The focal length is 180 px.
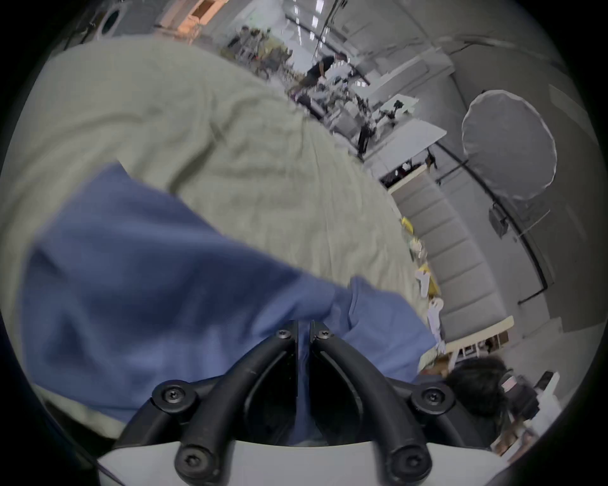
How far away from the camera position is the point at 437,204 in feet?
3.018

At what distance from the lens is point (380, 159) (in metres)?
2.945

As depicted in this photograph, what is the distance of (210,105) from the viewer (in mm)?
218

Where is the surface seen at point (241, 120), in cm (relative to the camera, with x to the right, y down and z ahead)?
(-11.3, -22.3, 26.4)

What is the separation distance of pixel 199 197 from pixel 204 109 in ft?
0.635

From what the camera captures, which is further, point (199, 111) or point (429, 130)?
point (429, 130)

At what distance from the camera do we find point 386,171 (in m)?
2.630

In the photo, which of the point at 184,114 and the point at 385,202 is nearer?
the point at 184,114

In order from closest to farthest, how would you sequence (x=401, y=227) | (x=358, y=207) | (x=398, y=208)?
1. (x=358, y=207)
2. (x=401, y=227)
3. (x=398, y=208)

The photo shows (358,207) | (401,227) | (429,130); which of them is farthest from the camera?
(429,130)

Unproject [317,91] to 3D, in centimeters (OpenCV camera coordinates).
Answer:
(28.8, -322.0, 292.6)

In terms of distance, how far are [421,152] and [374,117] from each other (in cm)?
90.3

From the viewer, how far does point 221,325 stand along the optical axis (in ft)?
0.343

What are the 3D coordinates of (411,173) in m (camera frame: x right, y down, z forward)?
(0.817, -0.534, 1.155)

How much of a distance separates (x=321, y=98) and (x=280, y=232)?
13.678ft

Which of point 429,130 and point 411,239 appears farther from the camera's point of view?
point 429,130

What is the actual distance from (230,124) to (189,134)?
97 millimetres

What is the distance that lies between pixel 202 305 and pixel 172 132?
19.1 centimetres

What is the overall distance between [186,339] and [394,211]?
3.623ft

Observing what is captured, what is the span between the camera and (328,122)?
364.3 cm

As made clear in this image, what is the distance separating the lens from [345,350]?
0.072 metres

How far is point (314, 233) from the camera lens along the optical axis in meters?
0.247

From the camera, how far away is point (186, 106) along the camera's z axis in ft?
0.578
